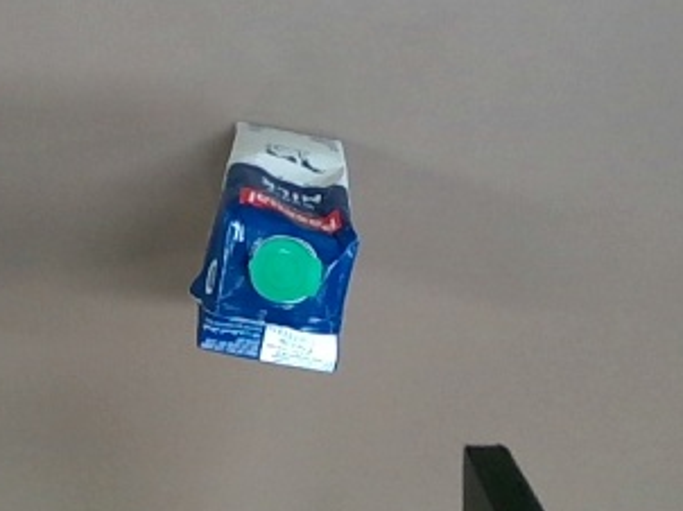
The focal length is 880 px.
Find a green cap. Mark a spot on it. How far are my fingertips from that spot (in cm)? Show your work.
Where the fingertips would meet: at (205, 462), depth ≈ 16.4 cm
Green cap: at (286, 270), depth ≈ 42.0 cm
Forward = object depth − fingertip depth = 42.0 − 16.4 = 25.6 cm
Right of the fingertips ≈ 2.2 cm
Down from the fingertips ≈ 0.1 cm
Total distance = √(forward² + right² + down²) = √(25.6² + 2.2² + 0.1²) = 25.7 cm
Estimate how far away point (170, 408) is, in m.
0.66
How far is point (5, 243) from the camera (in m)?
0.63
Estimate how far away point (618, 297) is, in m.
0.64
